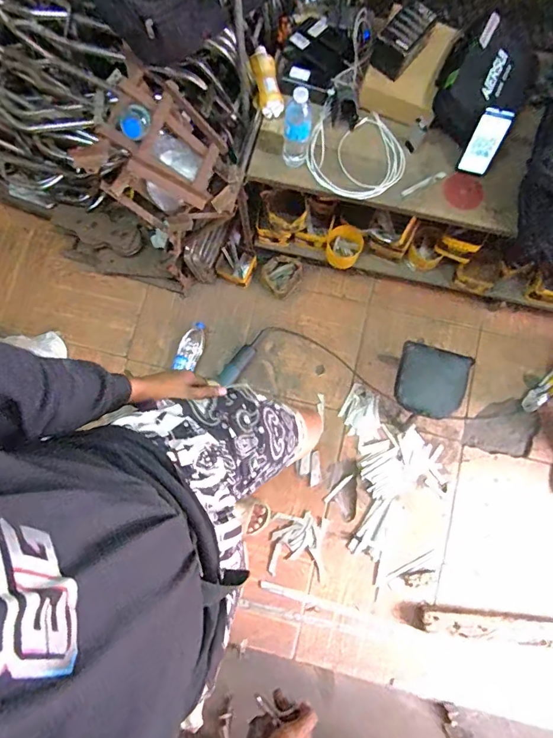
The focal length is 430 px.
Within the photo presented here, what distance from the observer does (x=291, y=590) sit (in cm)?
138.3

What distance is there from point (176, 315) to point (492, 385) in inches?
44.81

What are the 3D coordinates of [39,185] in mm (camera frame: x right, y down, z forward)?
(-856, -665, 1552)

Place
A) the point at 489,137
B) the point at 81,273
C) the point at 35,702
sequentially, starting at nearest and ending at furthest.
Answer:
the point at 35,702 < the point at 489,137 < the point at 81,273

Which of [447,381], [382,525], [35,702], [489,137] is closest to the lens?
[35,702]

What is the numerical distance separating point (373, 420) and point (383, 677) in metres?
0.81

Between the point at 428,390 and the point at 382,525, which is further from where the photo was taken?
the point at 382,525

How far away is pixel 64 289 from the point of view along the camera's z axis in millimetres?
1630

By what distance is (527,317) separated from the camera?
4.937 feet

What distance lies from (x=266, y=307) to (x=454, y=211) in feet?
2.23

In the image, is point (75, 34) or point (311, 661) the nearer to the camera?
point (75, 34)

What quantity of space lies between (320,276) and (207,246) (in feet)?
1.34

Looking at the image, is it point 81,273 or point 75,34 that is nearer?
point 75,34

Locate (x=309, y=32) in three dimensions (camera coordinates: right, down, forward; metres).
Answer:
(0.089, -0.909, 1.159)

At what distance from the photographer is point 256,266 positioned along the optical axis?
1.53 metres

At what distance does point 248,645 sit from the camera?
1332mm

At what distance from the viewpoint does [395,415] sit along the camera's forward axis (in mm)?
1466

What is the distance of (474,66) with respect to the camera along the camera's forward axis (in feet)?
3.53

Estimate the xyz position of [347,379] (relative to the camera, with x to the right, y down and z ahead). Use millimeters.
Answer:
(249, 37, 1512)

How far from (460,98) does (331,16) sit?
17.66 inches

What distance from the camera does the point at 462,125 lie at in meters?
1.09

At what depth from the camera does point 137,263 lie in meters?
1.55

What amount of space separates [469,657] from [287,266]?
1.38 meters
